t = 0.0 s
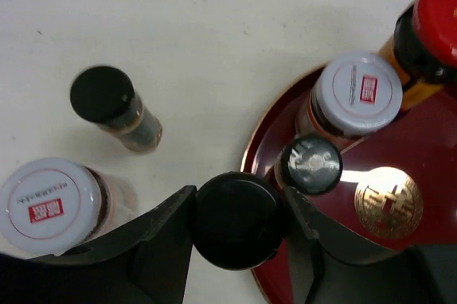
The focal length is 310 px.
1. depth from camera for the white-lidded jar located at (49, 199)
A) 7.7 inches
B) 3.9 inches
A) 7.7 inches
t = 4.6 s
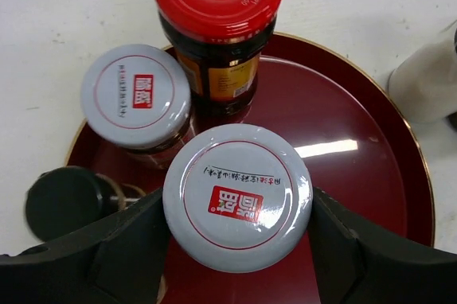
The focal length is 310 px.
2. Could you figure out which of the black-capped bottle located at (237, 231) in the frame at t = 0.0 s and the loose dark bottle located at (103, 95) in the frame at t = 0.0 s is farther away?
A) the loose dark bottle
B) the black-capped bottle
A) the loose dark bottle
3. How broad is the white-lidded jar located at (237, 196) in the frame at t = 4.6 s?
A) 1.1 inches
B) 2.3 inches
B) 2.3 inches
